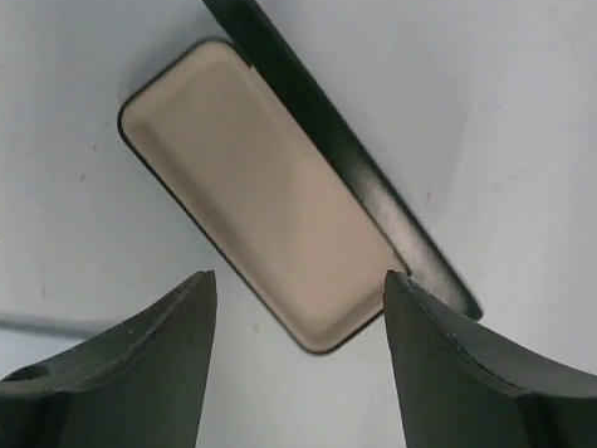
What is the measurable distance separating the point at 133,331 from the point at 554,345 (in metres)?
0.268

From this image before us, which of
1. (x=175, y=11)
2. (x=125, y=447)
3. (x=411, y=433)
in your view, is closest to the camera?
(x=125, y=447)

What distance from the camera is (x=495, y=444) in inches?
2.52

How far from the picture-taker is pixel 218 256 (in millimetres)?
263

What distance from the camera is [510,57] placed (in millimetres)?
255

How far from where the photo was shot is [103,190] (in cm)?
25.4

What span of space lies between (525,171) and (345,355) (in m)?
0.142

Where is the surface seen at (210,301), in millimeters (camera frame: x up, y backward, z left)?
(-23, -145, 26)

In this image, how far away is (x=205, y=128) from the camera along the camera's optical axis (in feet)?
0.823

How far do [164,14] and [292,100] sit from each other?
7.5 cm

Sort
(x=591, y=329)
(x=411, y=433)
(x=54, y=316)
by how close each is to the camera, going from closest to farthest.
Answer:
(x=411, y=433) → (x=54, y=316) → (x=591, y=329)

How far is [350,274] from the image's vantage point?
0.884 feet

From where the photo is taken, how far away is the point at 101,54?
24.2 cm

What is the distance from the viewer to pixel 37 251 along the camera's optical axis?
0.257m

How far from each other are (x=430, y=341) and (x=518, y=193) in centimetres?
20.1

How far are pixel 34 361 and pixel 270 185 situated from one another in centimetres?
16.1

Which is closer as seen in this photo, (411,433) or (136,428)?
(136,428)

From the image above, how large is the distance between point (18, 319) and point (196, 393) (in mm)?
186

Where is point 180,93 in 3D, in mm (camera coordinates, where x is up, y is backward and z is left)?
(65, -247, 59)

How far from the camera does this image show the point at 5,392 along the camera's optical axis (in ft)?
0.206

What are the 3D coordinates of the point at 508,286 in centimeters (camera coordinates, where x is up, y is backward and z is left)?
(-3.5, -27.7, -11.9)

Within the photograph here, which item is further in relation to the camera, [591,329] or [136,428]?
[591,329]

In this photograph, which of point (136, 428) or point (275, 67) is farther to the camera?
point (275, 67)
